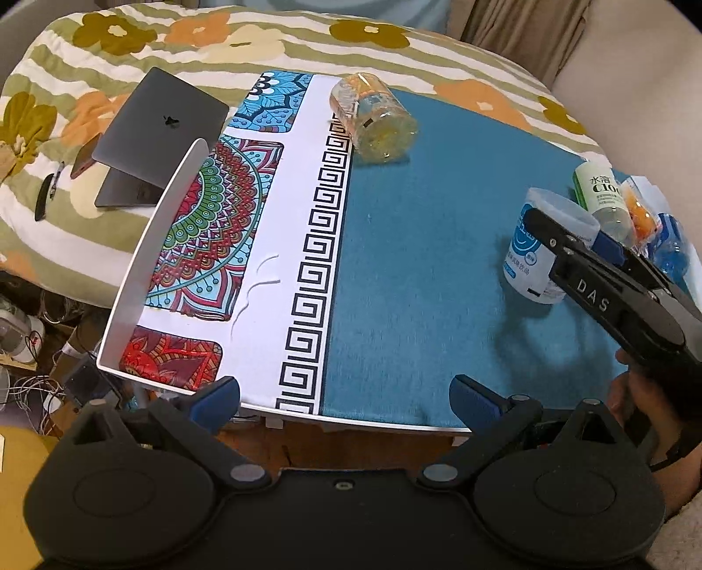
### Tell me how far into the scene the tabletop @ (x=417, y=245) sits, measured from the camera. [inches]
9.9 in

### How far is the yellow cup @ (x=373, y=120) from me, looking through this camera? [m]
0.240 m

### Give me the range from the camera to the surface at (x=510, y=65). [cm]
92.0 cm

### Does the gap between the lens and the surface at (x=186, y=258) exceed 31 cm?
No

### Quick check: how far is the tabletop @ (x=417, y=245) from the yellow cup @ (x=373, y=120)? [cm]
11.2 cm

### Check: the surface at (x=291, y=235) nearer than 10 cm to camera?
No

